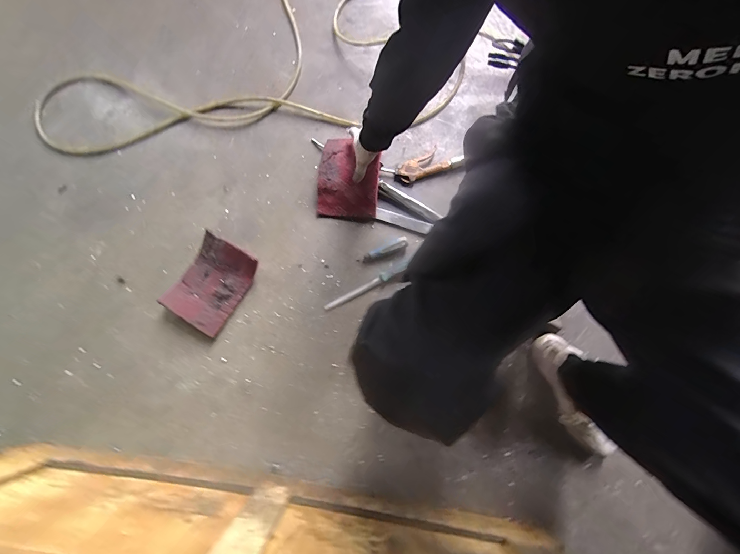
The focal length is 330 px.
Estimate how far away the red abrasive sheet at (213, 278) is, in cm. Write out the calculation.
Opposite edges: (238, 247), (187, 322)
True size ≈ 21.5 cm
Apparent size = √((238 - 187)² + (322 - 247)²) = 91 px
Depth = focal length × true size / apparent size = 330 × 21.5 / 91 = 78.0 cm
